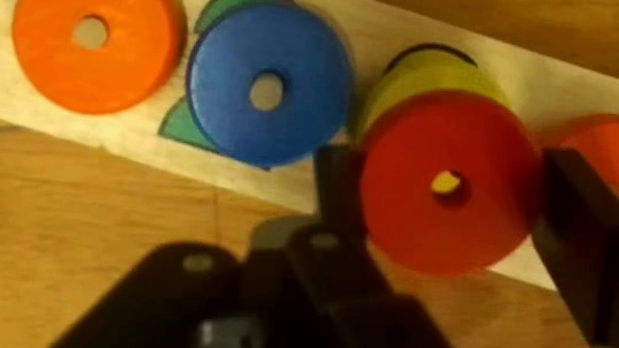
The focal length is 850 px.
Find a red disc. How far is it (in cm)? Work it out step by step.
Position in the image: (450, 174)
Edge pixels: (450, 91), (450, 274)
Apparent size = 274 - 91 = 183 px
True size: about 3.5 cm
Distance = focal length * true size / apparent size = 850 * 3.5 / 183 = 16.3 cm
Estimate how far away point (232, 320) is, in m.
0.11
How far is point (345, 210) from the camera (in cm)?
13.7
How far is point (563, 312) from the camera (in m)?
0.22
